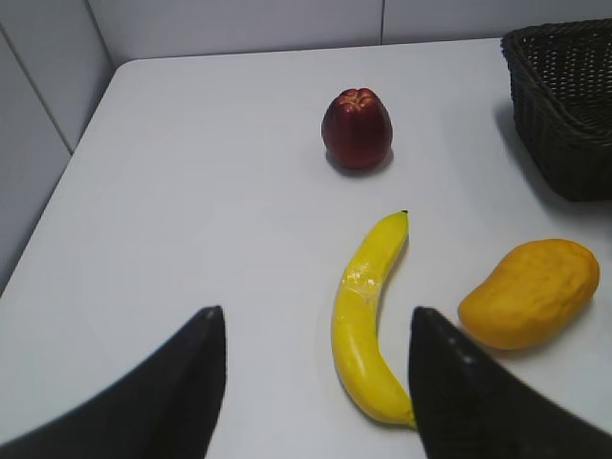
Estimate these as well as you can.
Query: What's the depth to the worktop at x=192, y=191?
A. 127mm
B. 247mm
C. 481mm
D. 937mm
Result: C. 481mm
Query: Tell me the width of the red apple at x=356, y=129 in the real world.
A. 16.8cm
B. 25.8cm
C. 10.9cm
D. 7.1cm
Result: D. 7.1cm
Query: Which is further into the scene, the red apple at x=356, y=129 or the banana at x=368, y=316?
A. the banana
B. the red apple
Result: B. the red apple
